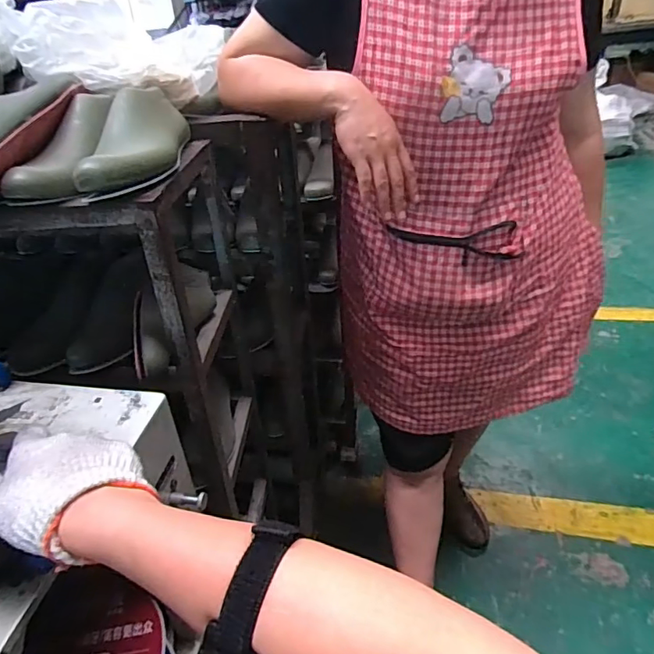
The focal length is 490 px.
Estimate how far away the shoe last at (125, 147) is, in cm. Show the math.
Endpoints: (79, 162), (178, 162)
Physical span ≈ 12.0 cm
Span in the image = 178 - 79 = 99 px
Depth = focal length × physical span / span in the image = 490 × 12.0 / 99 = 59.4 cm
